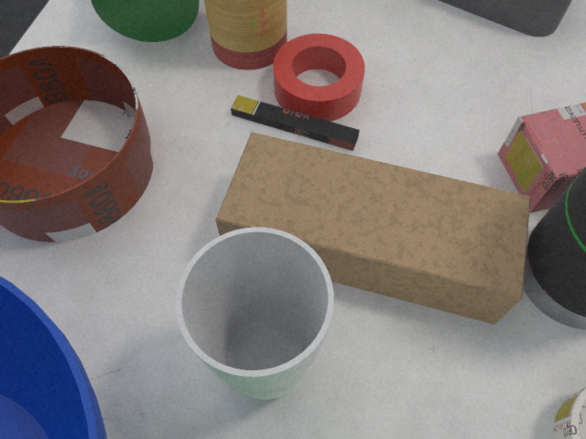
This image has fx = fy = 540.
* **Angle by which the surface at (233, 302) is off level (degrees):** 83
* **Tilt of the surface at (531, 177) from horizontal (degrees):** 90
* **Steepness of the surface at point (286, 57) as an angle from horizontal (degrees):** 0
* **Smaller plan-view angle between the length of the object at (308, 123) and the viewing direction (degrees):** 70
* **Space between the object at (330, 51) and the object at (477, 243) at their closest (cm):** 4.3
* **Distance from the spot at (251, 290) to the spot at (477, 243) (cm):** 10.2
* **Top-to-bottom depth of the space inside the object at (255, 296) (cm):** 7.6
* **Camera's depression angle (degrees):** 61
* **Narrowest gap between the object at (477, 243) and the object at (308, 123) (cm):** 2.9
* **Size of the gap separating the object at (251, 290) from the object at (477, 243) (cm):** 2.3
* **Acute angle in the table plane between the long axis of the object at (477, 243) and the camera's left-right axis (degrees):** 16
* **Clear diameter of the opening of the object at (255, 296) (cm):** 4.9
